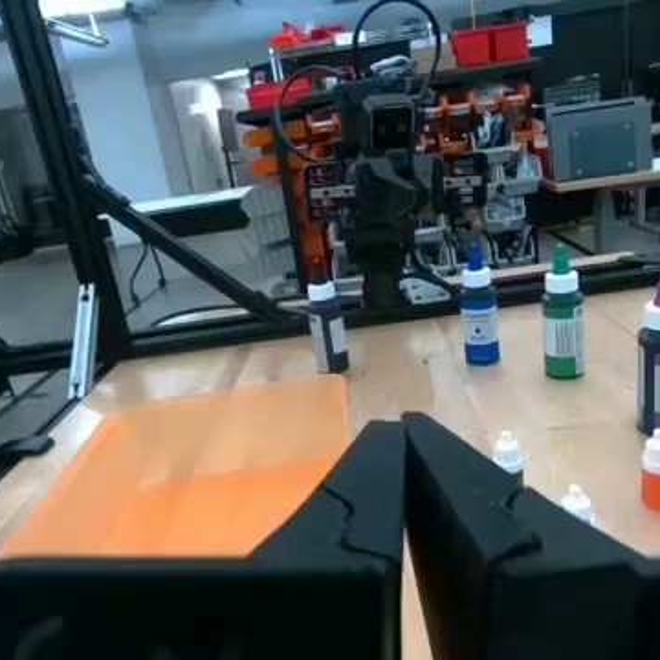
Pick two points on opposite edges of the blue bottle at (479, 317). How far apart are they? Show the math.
Physical span ≈ 11.4 cm
Endpoints: (475, 246), (482, 363)
Span in the image = sqrt((482 - 475)^2 + (363 - 246)^2) = 117 px
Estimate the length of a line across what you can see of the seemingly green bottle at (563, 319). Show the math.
Physical span ≈ 11.6 cm
Endpoints: (563, 246), (563, 378)
Span in the image = 378 - 246 = 132 px
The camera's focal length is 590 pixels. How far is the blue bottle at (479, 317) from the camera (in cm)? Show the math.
Distance = focal length * physical span / span in the image = 590 * 11.4 / 117 = 57.5 cm
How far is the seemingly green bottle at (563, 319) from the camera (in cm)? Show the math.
Distance = focal length * physical span / span in the image = 590 * 11.6 / 132 = 51.8 cm
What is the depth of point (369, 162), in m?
0.551
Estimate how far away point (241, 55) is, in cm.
451.6
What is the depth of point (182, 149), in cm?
467.4
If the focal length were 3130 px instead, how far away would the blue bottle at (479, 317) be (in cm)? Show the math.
Distance = focal length * physical span / span in the image = 3130 * 11.4 / 117 = 305.0 cm
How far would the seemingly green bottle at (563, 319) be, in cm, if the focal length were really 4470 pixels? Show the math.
Distance = focal length * physical span / span in the image = 4470 * 11.6 / 132 = 392.8 cm
